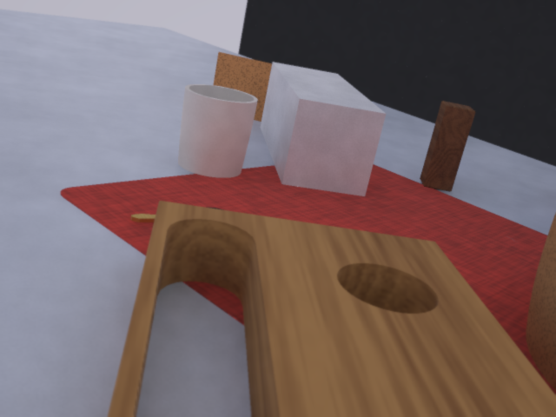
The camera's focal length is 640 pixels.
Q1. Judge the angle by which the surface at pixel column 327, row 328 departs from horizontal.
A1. 0 deg

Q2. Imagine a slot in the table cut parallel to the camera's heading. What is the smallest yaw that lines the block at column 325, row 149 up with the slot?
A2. 11 deg

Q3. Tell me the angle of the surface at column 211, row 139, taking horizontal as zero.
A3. 87 deg

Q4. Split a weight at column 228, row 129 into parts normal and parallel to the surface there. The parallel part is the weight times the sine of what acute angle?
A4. 88 deg

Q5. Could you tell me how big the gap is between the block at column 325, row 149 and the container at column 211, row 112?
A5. 2.3 centimetres

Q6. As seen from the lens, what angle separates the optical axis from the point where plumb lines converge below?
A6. 70 deg

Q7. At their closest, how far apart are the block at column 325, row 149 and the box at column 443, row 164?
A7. 5.4 centimetres

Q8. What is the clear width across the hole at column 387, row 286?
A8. 3.5 centimetres

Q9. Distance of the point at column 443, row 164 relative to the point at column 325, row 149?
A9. 10.4 centimetres

